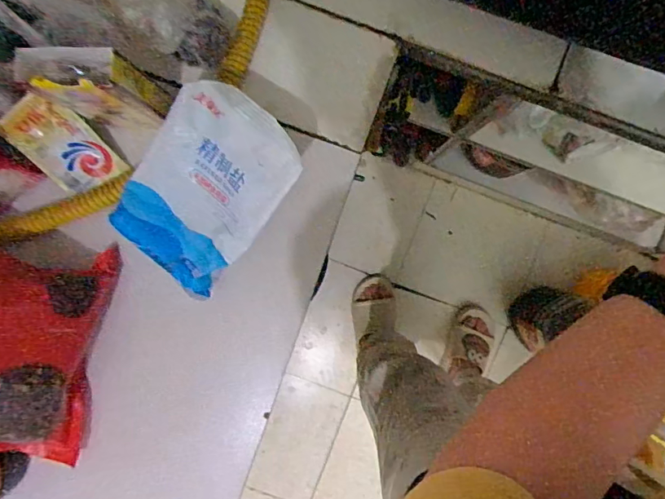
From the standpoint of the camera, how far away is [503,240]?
1154 millimetres

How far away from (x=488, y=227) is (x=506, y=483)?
992 mm

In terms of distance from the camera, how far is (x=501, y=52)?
1.345ft

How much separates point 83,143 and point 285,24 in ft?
0.65

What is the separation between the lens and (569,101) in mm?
415

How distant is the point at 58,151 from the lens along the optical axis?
40.3 centimetres

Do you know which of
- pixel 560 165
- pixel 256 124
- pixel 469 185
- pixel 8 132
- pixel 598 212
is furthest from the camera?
pixel 469 185

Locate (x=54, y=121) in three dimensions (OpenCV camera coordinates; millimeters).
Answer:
(-226, -104, 394)

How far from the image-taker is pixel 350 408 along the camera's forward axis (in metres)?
1.20

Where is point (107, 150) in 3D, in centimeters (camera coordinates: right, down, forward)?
(-19.1, -8.4, 41.1)

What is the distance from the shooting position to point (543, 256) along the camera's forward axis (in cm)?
115.0

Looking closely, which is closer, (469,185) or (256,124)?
(256,124)

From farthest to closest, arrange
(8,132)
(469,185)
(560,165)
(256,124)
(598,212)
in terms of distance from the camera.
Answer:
1. (469,185)
2. (598,212)
3. (560,165)
4. (8,132)
5. (256,124)

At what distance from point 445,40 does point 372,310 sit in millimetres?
800

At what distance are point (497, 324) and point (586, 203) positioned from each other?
1.173 feet

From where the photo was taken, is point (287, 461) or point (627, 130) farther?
point (287, 461)

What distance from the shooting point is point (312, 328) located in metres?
1.14

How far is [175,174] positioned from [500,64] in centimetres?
29.4

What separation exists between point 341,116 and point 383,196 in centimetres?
72.0

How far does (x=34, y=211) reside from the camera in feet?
1.38

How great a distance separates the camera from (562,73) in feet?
1.33

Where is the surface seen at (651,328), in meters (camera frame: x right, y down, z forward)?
(0.726, 0.179, 1.052)
